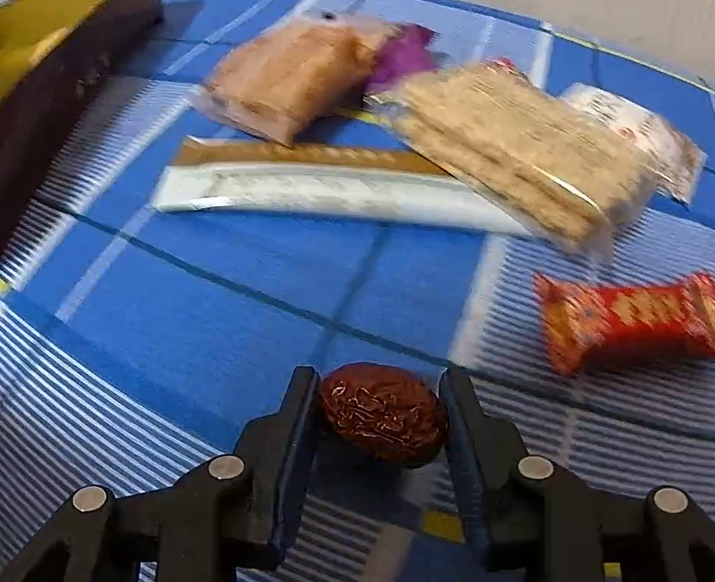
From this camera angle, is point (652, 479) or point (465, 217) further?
point (465, 217)

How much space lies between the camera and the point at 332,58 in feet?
0.604

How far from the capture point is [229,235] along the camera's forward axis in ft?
0.551

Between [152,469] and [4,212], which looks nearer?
[152,469]

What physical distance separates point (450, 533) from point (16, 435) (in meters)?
0.142

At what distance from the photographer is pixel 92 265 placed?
0.526 feet

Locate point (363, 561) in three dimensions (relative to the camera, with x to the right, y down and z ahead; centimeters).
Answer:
(0.1, 7.1, 10.6)

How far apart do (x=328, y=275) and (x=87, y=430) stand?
3.84 inches

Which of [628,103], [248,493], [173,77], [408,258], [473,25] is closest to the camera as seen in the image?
[248,493]

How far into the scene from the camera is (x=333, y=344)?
143mm

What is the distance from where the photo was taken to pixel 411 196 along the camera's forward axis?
165 millimetres

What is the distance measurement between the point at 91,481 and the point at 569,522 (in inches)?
5.06

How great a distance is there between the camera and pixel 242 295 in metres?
0.153

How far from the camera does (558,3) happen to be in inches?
11.71

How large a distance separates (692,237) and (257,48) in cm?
22.1

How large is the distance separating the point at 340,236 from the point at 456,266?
4.3 cm

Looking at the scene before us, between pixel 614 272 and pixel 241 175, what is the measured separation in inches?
5.90

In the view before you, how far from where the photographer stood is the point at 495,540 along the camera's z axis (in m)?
0.066

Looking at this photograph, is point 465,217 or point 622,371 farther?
point 465,217

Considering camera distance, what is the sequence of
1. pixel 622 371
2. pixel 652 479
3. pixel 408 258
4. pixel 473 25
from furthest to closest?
pixel 473 25
pixel 408 258
pixel 622 371
pixel 652 479

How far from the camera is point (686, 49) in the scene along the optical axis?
0.273m

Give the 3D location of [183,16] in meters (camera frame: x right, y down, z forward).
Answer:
(-0.141, -0.211, 0.297)

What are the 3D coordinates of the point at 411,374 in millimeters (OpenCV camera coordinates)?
(13, 21, 112)
